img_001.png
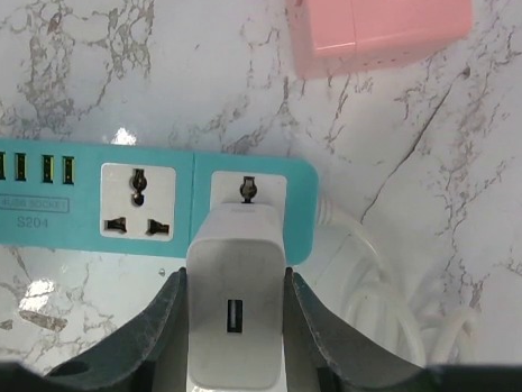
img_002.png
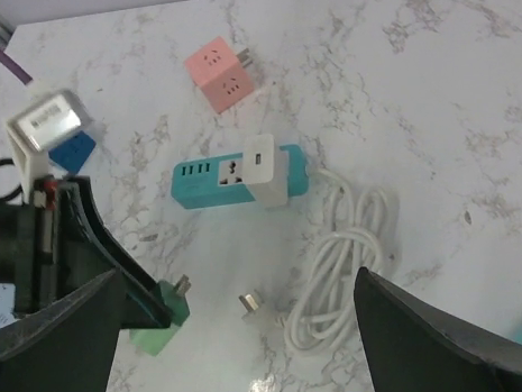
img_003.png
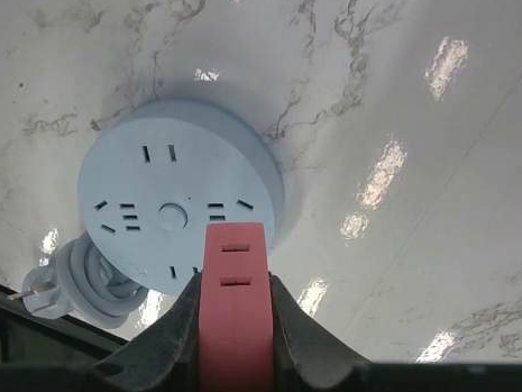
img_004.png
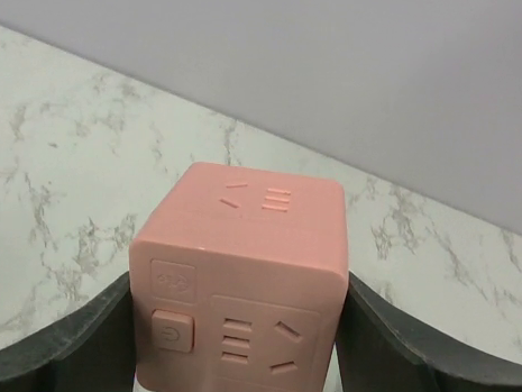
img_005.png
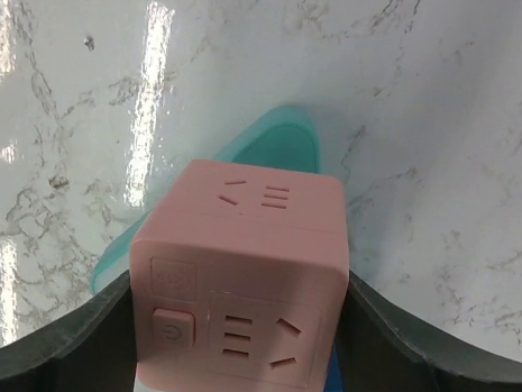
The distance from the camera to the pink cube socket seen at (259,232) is twelve centimetres.
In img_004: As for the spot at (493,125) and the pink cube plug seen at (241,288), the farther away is the spot at (493,125).
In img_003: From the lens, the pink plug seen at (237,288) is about ten centimetres away.
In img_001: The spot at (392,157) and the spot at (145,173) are twelve centimetres apart.
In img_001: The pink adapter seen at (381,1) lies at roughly sixteen centimetres from the camera.
